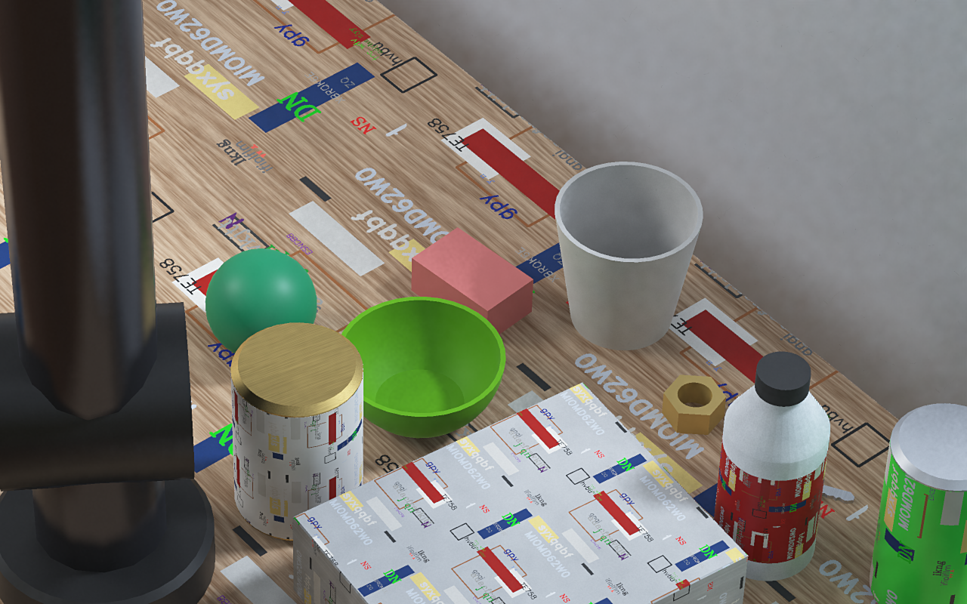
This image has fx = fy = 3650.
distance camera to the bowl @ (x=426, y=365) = 2.18 m.
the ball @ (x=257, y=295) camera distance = 2.14 m.
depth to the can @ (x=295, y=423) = 2.01 m.
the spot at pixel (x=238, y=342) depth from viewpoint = 2.16 m.
